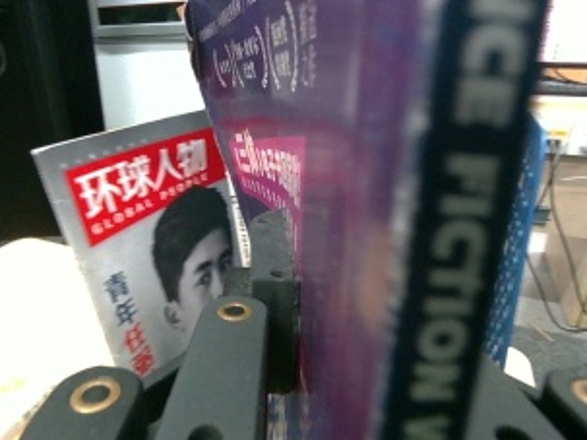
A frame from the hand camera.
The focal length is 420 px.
camera depth of the magazine near [148, 239]:
29.5 centimeters
measured depth of pixel [150, 146]:
29.3 centimeters
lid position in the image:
Can't see any lid
pixel [200, 303] depth from viewpoint:
35.0 centimeters
